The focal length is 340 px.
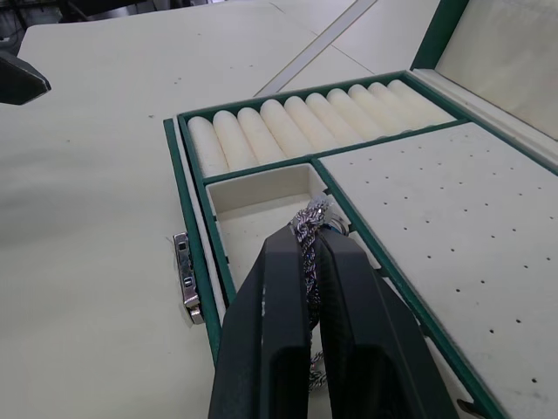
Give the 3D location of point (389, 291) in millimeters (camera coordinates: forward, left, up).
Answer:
(72, -24, -17)

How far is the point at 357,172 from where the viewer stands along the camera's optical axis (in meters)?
0.156

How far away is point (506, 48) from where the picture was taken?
196 millimetres

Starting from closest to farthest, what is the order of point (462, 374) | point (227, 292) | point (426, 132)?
point (462, 374) → point (227, 292) → point (426, 132)

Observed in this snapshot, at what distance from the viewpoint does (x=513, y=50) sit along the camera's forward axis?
0.193 meters

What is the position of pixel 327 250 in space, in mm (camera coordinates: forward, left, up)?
(80, -12, -10)

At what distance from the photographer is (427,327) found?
10.2 centimetres

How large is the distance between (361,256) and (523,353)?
0.062 m

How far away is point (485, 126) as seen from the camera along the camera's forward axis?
0.179 m

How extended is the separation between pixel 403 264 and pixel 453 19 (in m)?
0.187

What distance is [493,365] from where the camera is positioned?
9.3cm

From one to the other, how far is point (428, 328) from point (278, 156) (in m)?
0.103

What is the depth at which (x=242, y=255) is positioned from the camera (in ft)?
0.466

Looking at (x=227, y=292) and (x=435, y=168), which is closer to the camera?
(x=227, y=292)

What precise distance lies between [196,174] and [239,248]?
0.136 ft

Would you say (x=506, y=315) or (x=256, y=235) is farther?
(x=256, y=235)

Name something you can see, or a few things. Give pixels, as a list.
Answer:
- ribbed ring rolls [297, 122]

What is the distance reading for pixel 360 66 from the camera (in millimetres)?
382
